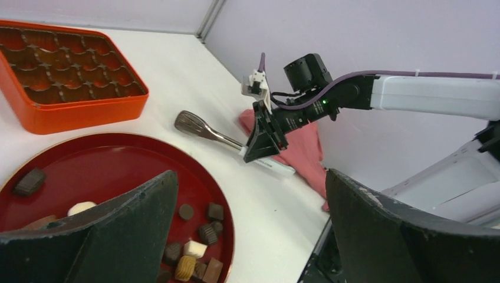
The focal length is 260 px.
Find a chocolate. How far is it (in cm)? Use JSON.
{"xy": [30, 183], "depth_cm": 30.1}
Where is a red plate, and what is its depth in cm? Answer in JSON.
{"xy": [99, 164], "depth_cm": 38.5}
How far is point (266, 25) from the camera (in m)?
0.819
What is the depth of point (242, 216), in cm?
48.0
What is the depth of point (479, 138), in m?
0.398
